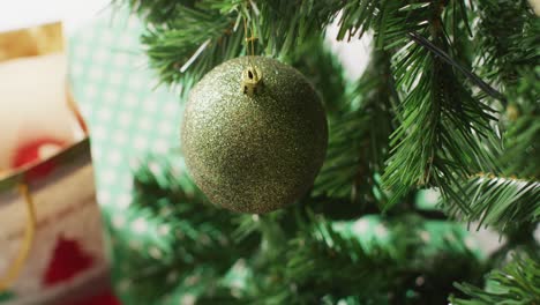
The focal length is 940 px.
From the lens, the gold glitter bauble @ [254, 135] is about 47.1 cm away.
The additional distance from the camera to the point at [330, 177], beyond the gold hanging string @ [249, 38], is 8.2 cm.
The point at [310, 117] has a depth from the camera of 48.2 cm.
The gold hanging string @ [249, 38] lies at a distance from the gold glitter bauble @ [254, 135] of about 6.0 cm.
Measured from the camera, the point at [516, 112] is 40.7 cm away.
